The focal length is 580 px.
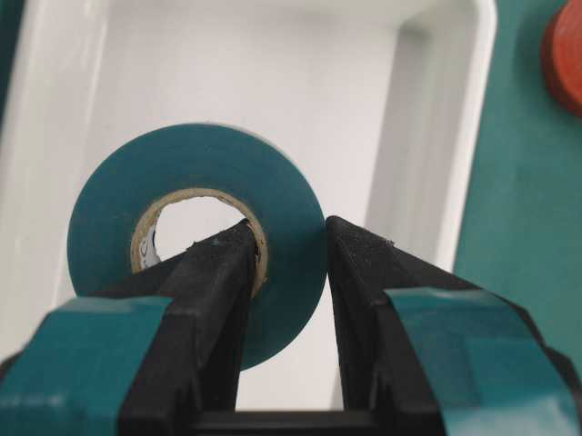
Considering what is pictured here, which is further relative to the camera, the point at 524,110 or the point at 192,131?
the point at 524,110

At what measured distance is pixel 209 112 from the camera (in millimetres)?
319

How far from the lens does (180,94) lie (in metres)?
0.320

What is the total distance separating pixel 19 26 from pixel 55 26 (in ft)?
0.145

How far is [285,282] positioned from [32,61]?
0.209m

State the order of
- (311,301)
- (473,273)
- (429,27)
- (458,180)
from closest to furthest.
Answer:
(473,273), (311,301), (458,180), (429,27)

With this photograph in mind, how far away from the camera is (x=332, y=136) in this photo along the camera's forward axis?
1.040ft

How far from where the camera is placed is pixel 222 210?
31.5cm

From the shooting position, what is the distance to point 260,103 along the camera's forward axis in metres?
0.318

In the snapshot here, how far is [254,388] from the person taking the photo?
1.038 feet

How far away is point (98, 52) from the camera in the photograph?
32.0 centimetres

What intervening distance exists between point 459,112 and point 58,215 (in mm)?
215

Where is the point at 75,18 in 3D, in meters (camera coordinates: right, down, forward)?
(-0.109, -0.103, 0.303)

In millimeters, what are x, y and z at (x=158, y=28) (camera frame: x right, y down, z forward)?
(-69, -103, 320)

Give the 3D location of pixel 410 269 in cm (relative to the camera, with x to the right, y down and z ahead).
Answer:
(2.0, 0.9, 9.0)

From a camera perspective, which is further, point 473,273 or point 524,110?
point 524,110

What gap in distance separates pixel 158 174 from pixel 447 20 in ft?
0.720

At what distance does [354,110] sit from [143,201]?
0.205 m

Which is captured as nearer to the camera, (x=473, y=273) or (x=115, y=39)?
(x=473, y=273)

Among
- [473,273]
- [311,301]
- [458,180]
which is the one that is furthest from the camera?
[458,180]

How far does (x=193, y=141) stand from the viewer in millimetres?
129

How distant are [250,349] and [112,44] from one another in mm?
237

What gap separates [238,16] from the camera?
0.319m
